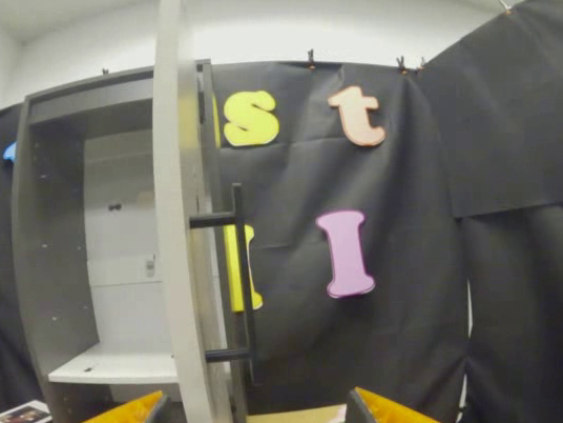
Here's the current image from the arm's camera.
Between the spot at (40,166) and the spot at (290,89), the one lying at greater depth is the spot at (290,89).
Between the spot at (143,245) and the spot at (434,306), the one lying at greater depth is the spot at (434,306).
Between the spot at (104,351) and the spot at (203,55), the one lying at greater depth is the spot at (203,55).
